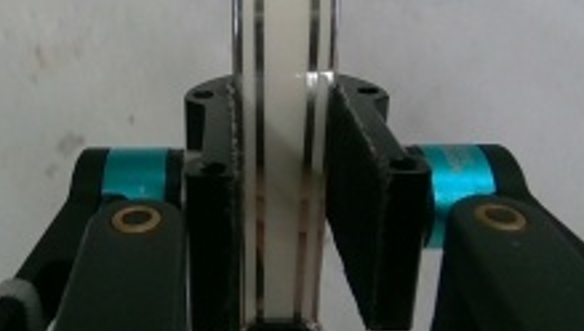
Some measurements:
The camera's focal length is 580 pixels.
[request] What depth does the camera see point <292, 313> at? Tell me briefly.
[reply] 9.6 centimeters, roughly.
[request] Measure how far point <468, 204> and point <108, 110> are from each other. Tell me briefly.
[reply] 13.0 centimeters or so.
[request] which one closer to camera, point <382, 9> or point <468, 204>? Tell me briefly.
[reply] Point <468, 204>, it seems.
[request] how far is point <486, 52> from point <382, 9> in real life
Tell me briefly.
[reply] Around 3.2 centimeters, point to point.
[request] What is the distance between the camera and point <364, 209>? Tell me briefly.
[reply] Around 8.3 centimeters.
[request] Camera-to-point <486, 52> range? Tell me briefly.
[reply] About 17.2 centimeters from the camera.
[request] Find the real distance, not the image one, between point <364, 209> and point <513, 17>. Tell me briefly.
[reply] roughly 11.7 centimeters
